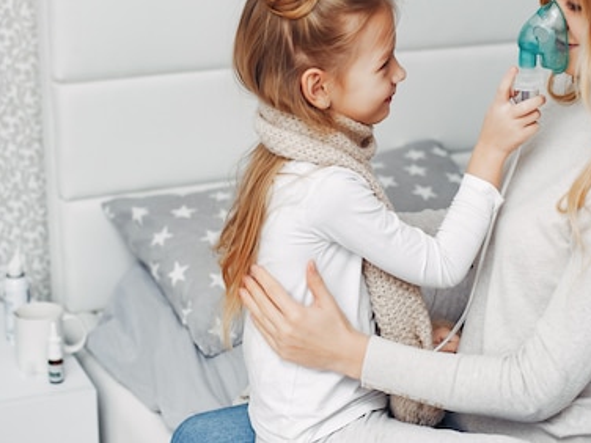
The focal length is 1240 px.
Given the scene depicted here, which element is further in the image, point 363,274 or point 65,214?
point 65,214

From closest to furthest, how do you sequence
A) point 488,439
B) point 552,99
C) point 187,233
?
point 488,439 < point 552,99 < point 187,233

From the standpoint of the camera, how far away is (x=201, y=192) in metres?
2.53

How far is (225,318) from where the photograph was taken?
176cm

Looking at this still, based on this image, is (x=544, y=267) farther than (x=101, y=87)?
No

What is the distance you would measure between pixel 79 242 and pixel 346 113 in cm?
102

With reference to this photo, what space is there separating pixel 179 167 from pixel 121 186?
13cm

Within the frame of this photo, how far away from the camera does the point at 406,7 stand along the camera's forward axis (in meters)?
2.65

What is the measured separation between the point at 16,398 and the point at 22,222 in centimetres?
49

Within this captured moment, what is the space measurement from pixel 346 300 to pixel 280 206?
161mm

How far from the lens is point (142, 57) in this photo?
8.13 feet

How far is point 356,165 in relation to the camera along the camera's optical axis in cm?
166

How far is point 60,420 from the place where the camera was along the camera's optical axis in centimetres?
229

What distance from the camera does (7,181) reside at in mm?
2594

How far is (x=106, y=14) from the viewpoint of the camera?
2428 millimetres

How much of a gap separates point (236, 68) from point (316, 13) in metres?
0.15

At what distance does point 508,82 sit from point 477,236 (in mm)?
210

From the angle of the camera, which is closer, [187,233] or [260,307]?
[260,307]

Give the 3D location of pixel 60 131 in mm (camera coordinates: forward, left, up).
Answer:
(2468, 464, 179)

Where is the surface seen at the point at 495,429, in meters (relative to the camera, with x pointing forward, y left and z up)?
(1.68, -0.27, -0.28)

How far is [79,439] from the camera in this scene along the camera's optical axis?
2.31 meters

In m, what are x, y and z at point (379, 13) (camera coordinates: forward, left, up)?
(1.65, -0.11, 0.28)

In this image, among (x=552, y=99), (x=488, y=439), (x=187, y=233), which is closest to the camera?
(x=488, y=439)
